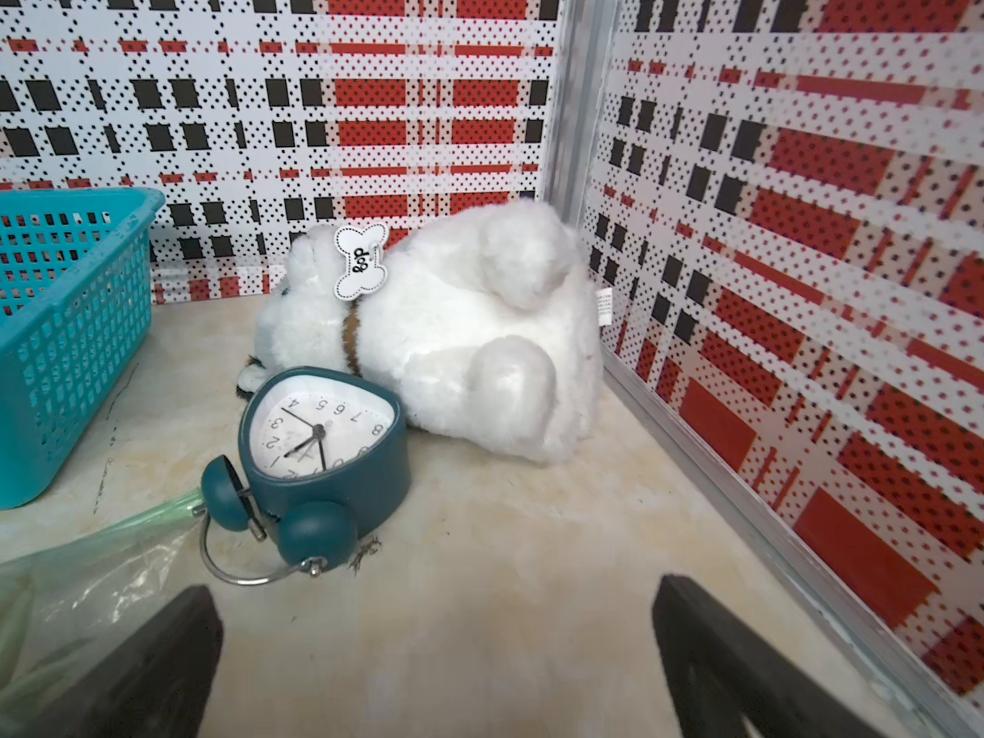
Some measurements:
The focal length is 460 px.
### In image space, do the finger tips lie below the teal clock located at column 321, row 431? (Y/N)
Y.

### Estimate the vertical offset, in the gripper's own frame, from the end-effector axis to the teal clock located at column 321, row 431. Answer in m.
Shift 0.051 meters down.

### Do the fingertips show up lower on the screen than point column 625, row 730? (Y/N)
N.

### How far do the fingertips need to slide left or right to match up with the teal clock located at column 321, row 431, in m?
0.060 meters left.

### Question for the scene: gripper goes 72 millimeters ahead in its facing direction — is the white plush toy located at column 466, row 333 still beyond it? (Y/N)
Y

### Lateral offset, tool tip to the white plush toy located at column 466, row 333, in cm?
Best guess: 1.7 centimeters right.

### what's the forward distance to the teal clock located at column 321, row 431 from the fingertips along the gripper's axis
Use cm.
Estimated 13.6 centimeters.

